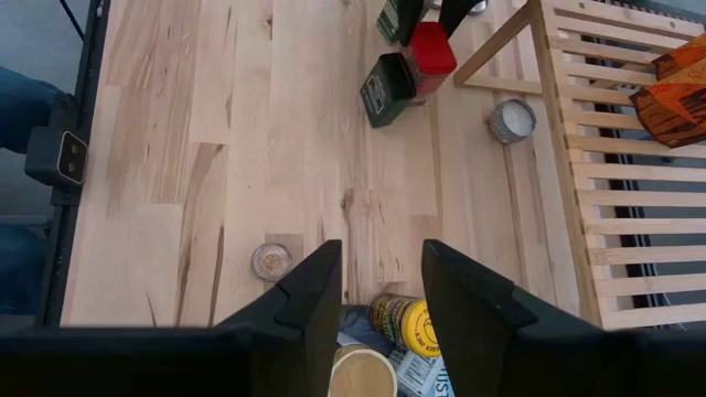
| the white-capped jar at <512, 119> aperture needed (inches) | 3 |
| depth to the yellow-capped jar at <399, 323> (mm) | 326 |
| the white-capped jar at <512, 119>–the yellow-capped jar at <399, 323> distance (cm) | 34 |
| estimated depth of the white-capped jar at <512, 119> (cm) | 50 |
